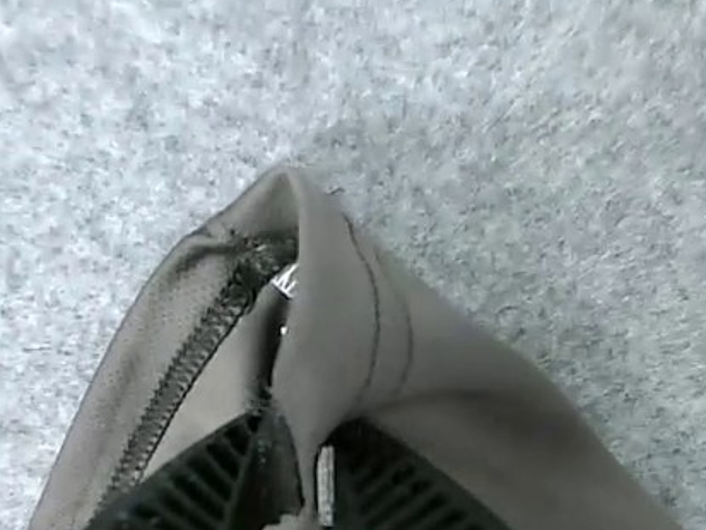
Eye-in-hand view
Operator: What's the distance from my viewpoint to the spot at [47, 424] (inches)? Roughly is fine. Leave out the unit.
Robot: 6
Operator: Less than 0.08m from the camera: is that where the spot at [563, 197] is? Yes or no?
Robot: no
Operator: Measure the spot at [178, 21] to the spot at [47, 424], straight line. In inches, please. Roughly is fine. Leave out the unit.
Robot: 3
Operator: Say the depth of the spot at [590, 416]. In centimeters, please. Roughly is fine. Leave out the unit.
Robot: 17
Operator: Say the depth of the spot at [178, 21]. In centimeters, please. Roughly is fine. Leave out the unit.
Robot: 14
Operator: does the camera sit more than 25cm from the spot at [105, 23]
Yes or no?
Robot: no
